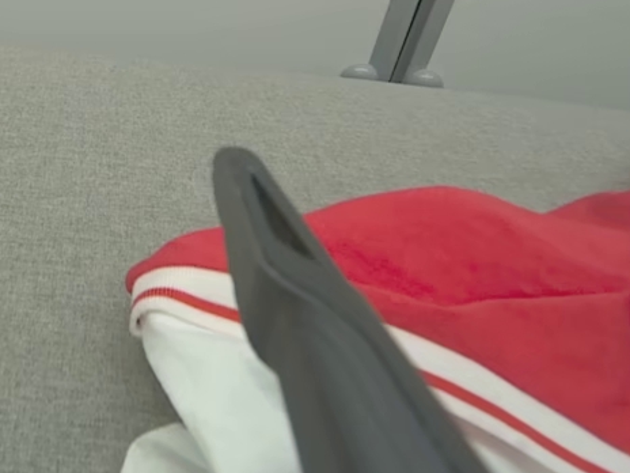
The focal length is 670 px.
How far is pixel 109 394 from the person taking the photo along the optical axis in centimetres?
20.9

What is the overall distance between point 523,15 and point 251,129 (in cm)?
49.8

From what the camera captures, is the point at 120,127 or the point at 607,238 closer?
the point at 607,238

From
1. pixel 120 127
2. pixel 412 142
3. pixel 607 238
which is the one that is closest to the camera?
pixel 607 238

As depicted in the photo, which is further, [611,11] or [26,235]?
[611,11]

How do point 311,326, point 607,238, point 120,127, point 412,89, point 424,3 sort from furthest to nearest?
point 424,3, point 412,89, point 120,127, point 607,238, point 311,326

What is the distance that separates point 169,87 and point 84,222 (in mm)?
139

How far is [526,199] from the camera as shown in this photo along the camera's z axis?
0.355m

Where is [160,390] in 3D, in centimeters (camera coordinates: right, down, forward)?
(-4.8, 5.0, 21.7)

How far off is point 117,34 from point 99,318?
521mm

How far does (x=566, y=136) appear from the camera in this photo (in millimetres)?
435

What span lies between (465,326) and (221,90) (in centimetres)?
21.8

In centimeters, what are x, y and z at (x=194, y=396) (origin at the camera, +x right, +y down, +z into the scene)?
(-3.1, 4.2, 18.1)

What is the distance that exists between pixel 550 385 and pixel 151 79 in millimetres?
254

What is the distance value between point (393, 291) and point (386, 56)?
56.5 centimetres

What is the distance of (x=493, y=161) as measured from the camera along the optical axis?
1.257 feet

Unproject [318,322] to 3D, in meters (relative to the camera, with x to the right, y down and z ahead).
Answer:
(0.000, 0.010, 0.080)

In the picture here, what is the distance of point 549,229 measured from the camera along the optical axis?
0.887ft

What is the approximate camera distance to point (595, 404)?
0.756ft

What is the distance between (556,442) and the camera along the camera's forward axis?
0.719 feet

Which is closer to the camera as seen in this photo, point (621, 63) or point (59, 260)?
point (59, 260)

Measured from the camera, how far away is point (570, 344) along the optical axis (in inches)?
9.22

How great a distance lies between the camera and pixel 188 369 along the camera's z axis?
0.606ft
